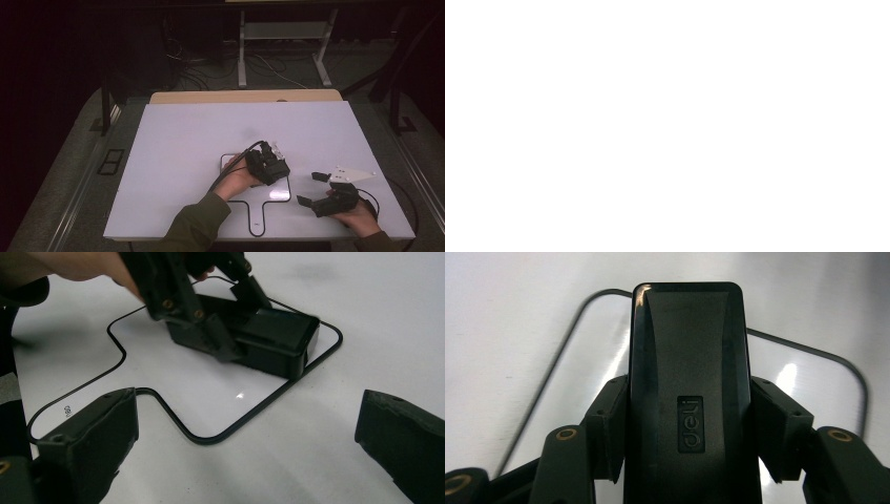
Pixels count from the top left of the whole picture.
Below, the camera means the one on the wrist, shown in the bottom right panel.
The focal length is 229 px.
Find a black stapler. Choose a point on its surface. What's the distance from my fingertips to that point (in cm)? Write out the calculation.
Where the fingertips would meet: pixel (687, 393), depth ≈ 11.4 cm
Black stapler: pixel (688, 394), depth ≈ 8.1 cm
Ahead = object depth - fingertip depth = 8.1 - 11.4 = -3.3 cm
Right of the fingertips ≈ -0.2 cm
Down from the fingertips ≈ -0.2 cm
Distance = √(ahead² + right² + down²) = √((-3.3)² + (-0.2)² + (-0.2)²) = 3.3 cm
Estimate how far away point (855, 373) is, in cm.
11.9
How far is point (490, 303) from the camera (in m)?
0.14
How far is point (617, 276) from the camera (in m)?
0.14
